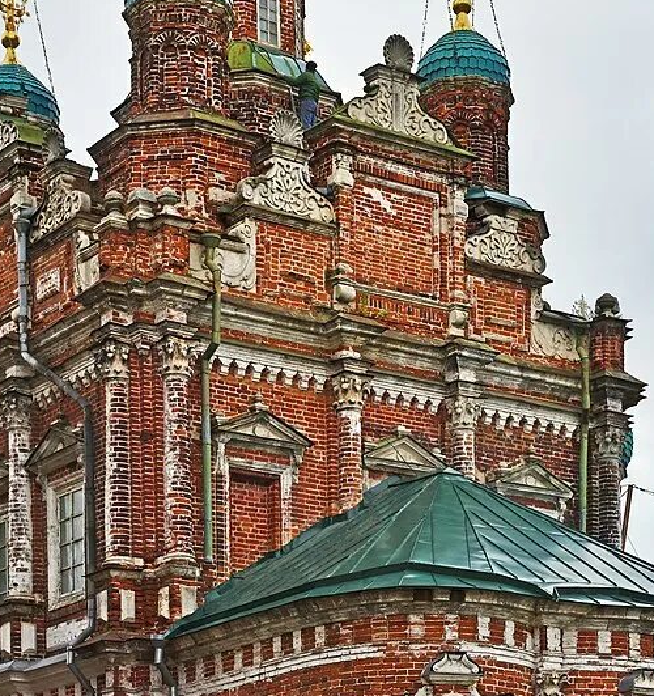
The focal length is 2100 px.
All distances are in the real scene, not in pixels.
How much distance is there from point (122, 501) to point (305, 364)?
10.7ft

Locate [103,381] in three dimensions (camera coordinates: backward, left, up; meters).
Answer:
(-26.97, 2.85, -0.43)

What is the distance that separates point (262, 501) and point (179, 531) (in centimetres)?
166

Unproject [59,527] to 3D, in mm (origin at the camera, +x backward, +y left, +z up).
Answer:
(-28330, 3583, -2411)

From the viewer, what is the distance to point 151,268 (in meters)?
27.1

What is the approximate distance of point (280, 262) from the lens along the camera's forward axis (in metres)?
28.2

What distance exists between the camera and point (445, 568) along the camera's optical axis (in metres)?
21.9

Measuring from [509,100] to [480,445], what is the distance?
682 cm

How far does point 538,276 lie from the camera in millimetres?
31312

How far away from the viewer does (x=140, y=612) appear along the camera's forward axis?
2613cm

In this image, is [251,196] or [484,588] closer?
[484,588]

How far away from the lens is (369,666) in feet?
71.8

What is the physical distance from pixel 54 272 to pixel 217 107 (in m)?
3.22

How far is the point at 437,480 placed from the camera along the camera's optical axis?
992 inches

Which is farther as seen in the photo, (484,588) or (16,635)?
(16,635)

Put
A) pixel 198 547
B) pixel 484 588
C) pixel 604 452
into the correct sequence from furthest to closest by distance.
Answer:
pixel 604 452
pixel 198 547
pixel 484 588

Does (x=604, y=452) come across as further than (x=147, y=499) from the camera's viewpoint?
Yes

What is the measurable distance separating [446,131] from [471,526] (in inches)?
371

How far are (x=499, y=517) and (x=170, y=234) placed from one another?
594cm

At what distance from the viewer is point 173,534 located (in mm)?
26230

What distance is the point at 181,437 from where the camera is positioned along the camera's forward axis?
87.3 ft

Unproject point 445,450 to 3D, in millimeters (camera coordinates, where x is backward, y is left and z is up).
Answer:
(-29505, -1667, -1445)

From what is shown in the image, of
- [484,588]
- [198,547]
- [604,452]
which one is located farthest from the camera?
[604,452]
